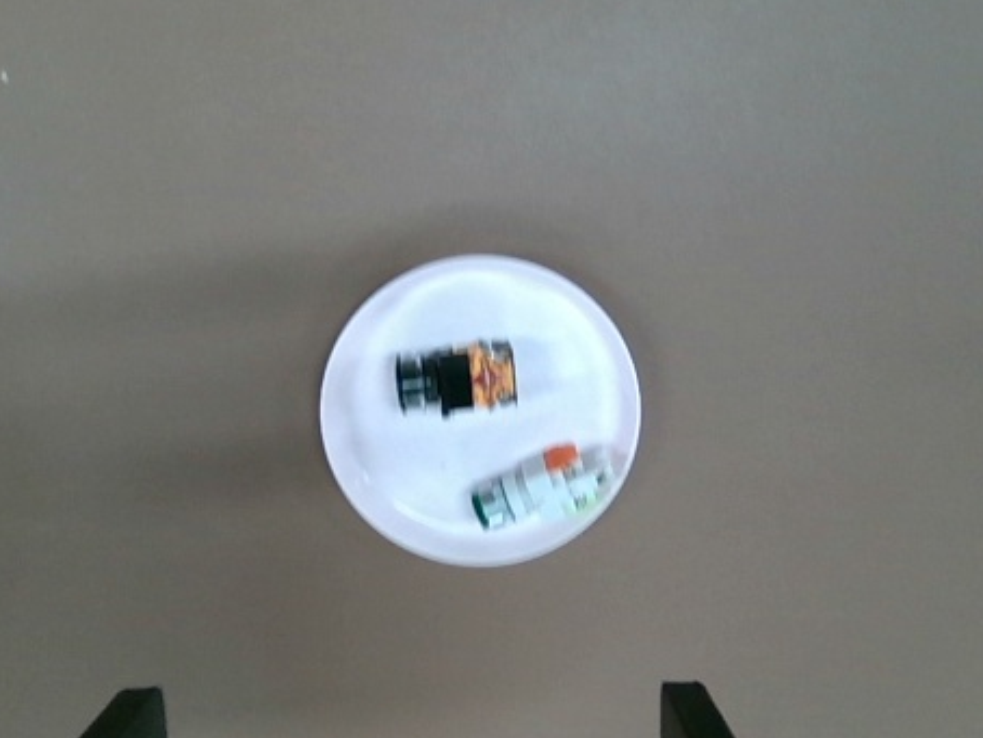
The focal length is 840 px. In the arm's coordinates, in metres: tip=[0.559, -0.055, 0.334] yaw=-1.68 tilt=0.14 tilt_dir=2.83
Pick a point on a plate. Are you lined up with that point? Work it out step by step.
Plate: at (408, 468)
Spot straight below the gripper: (458, 359)
Gap right in the image ≈ -0.031 m
Gap up in the image ≈ -0.072 m
Image right, in the arm's axes = (cos(yaw), sin(yaw)) = (cos(-1.68), sin(-1.68)) = (-0.109, -0.994)
Image up, in the arm's axes = (-sin(yaw), cos(yaw)) = (0.994, -0.109)
Move = gap right × image right + gap up × image up = -0.031 × (-0.109, -0.994) + (-0.072) × (0.994, -0.109) = (-0.068, 0.039) m
Target = tip + move = (0.559, -0.055) + (-0.068, 0.039) = (0.491, -0.016) m
Distance to move = √((-0.068)² + 0.039²) = 0.078 m
Lined up (within 0.02 m)? 0.078 ≥ 0.02, so no
